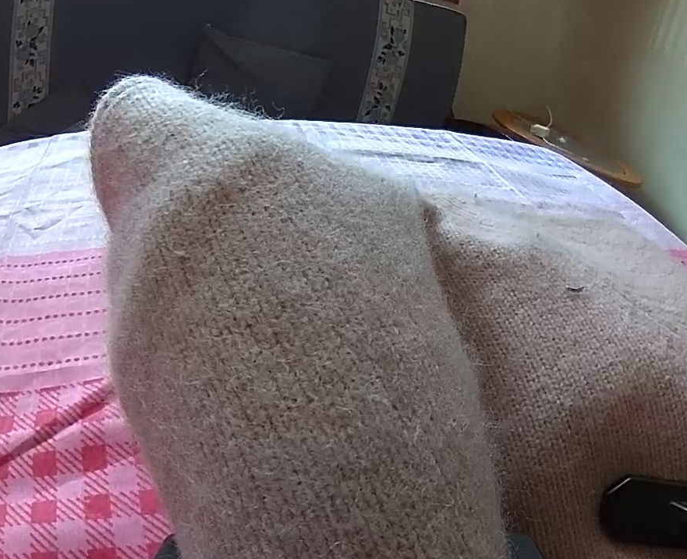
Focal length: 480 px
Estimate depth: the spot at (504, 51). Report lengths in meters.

The distance between the lens and the spot at (504, 51) is 1.585m.

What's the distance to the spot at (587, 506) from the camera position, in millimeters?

Along the camera's viewing axis, the spot at (587, 506) is 103mm out.

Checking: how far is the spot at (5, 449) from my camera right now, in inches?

In camera coordinates, the spot at (5, 449) has a depth of 6.9in.

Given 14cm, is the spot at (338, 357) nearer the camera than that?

Yes

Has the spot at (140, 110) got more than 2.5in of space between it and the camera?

Yes

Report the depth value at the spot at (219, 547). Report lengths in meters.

The camera is separated from the spot at (219, 547) by 0.069m.

